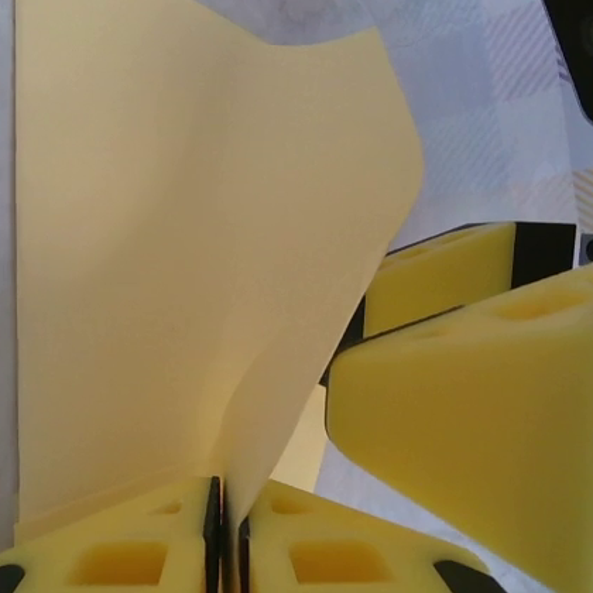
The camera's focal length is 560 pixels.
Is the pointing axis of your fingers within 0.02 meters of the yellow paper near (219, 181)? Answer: No
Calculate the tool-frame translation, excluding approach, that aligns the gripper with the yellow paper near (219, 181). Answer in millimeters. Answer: Move the gripper 1 millimeter to the left and 40 millimeters up.
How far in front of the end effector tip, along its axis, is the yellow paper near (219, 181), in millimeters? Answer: Roughly 57 millimeters ahead of the tips.
